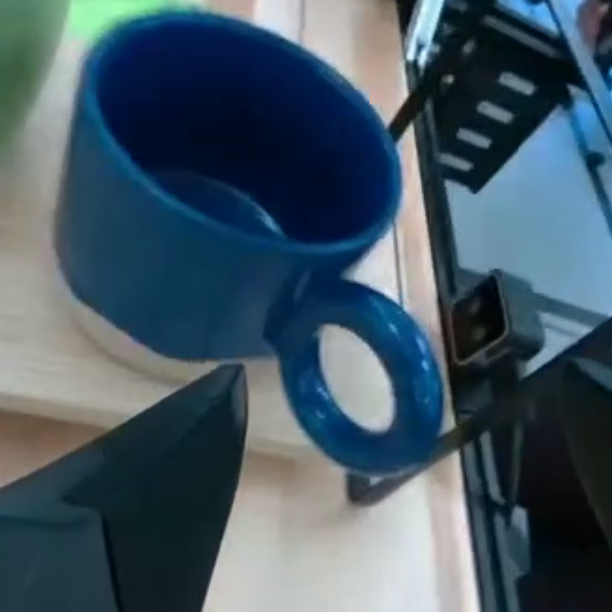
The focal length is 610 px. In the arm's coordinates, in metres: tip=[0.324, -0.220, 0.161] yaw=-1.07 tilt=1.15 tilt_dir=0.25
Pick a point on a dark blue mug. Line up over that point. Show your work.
Dark blue mug: pixel (228, 202)
Going straight down, the gripper lands at: (156, 604)
Offset right in the image ≈ -0.016 m, ignoring height (the point only appears right of the landing spot because of the viewpoint)
Offset up in the image ≈ 0.141 m
Image right, in the arm's axes = (cos(yaw), sin(yaw)) = (cos(-1.07), sin(-1.07)) = (0.480, -0.877)
Image up, in the arm's axes = (-sin(yaw), cos(yaw)) = (0.877, 0.480)
Move = offset right × image right + offset up × image up = -0.016 × (0.480, -0.877) + 0.141 × (0.877, 0.480) = (0.116, 0.082) m
Target = tip + move = (0.324, -0.220) + (0.116, 0.082) = (0.440, -0.138) m
Distance to move = √(0.116² + 0.082²) = 0.142 m
Already lined up (within 0.02 m)? 0.142 ≥ 0.02, so no
